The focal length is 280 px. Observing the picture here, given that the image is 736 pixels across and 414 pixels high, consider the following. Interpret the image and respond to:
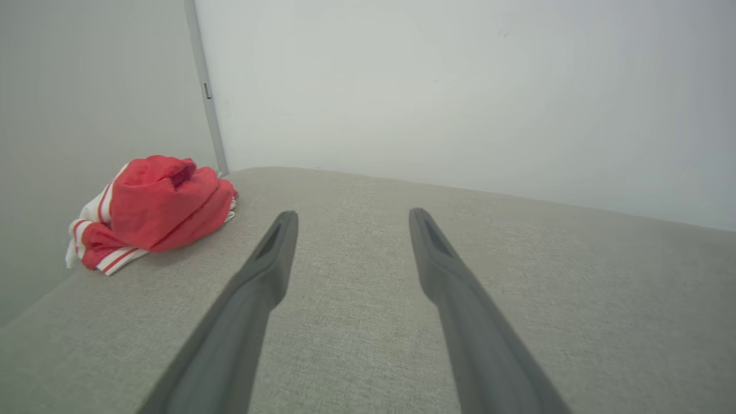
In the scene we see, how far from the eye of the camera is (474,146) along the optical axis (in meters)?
0.620

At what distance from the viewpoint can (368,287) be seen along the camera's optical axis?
0.269m

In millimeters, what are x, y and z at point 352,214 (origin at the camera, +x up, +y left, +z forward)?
(-23, 19, 381)

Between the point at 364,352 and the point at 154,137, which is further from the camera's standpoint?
the point at 154,137

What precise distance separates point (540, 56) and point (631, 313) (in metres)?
0.472

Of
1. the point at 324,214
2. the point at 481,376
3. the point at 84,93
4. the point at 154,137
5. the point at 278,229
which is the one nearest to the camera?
the point at 481,376

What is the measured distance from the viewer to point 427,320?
241 millimetres

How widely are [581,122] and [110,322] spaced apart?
0.774m

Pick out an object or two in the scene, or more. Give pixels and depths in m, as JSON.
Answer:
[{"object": "garment", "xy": [155, 210], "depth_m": 0.254}]

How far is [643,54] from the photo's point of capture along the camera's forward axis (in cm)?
48.4

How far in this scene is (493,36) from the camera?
0.527 m

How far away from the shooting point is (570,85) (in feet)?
1.745

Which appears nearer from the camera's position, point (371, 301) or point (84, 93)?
point (371, 301)

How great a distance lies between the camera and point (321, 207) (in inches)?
15.72

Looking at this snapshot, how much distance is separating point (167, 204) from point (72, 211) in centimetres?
34.7

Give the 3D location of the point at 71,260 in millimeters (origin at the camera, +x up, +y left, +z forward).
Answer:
(-73, 343, 310)

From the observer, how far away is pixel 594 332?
0.767 feet

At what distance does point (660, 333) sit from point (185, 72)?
2.816ft
